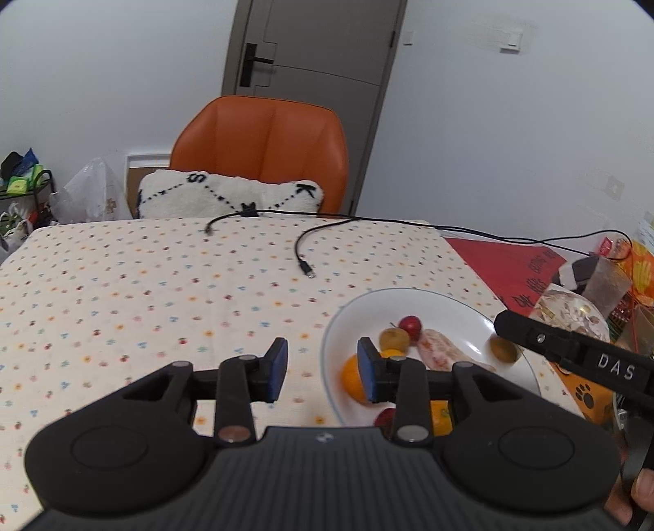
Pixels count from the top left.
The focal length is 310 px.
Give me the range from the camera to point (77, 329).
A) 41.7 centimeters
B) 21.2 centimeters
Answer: B)
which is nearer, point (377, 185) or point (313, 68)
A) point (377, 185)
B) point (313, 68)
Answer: B)
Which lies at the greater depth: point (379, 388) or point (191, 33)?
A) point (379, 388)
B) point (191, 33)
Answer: B)
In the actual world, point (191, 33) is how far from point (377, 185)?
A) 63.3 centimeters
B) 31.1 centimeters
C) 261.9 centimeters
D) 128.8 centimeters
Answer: D)
